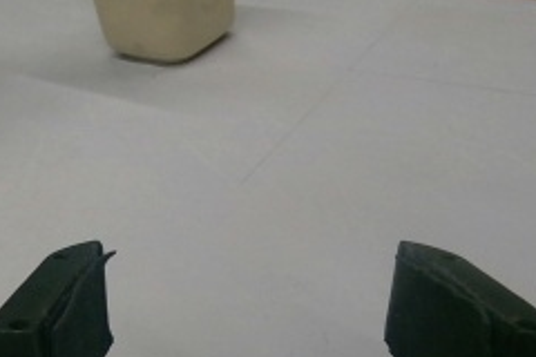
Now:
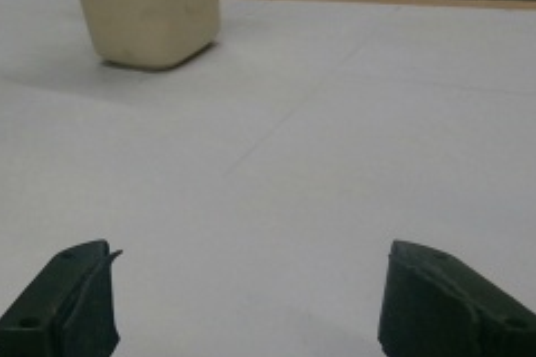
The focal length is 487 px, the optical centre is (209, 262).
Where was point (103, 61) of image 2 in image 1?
[115, 54]
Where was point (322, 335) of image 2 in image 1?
[332, 337]
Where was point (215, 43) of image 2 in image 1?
[229, 34]
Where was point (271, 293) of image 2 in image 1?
[281, 293]
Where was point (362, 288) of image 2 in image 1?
[373, 290]
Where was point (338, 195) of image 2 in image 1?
[350, 193]
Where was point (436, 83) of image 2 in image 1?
[453, 76]
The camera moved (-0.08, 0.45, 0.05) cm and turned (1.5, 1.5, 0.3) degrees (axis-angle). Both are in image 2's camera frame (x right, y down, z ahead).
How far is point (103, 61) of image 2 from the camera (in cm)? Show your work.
In image 1: (115, 54)
Lens distortion: small
Without the rotation = (115, 54) rotated by (-1.5, -1.5, -0.3) degrees = (102, 68)
Disparity in y = 68 − 61 = 7 px, too small to triangulate
Depth ≈ 37.7 cm
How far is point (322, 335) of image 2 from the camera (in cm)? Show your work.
In image 1: (332, 337)
Lens distortion: small
Without the rotation = (332, 337) rotated by (-1.5, -1.5, -0.3) degrees = (319, 349)
Disparity in y = 349 − 335 = 14 px
Pixels from centre = 349 − 262 = 87 px
Depth = (focal length × move down − pixels from centre × move ahead) ÷ disparity = (487 × 0.45 − 87 × 0.05) ÷ 14 = (219.15 − 4.35) ÷ 14 = 214.8 ÷ 14 = 15.3 cm
